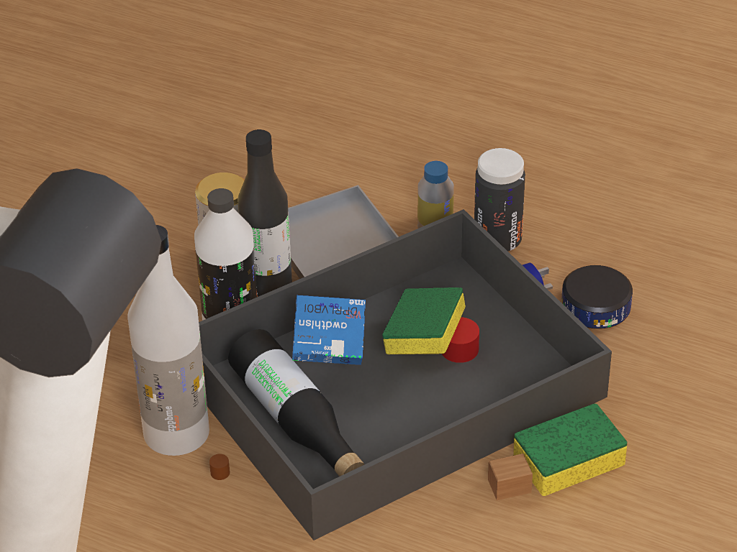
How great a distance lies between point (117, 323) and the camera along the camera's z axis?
2.373 meters

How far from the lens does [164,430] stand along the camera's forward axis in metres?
2.183

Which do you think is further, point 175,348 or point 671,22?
point 671,22

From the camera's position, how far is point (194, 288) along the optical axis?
2.418m

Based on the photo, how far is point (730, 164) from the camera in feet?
8.478

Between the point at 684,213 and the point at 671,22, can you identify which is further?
the point at 671,22

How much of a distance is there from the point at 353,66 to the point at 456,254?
437 mm

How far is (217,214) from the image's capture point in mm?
2254

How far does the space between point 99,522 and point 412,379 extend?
0.408 meters

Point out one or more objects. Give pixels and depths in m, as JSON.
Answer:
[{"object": "cylinder", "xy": [463, 342], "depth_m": 2.292}, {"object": "box", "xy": [329, 330], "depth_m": 2.233}]

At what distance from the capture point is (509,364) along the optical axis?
2.307 meters

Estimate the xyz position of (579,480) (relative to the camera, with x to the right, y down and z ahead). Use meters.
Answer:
(0.235, 0.228, 2.167)

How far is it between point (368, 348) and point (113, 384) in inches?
12.06

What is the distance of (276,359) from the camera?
7.328 feet

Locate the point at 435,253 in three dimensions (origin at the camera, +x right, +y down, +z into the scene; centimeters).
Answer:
(8.4, -2.8, 241.9)

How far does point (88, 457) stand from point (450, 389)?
735 mm

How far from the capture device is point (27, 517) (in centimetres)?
162.9

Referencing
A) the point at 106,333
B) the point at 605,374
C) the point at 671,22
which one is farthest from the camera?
the point at 671,22
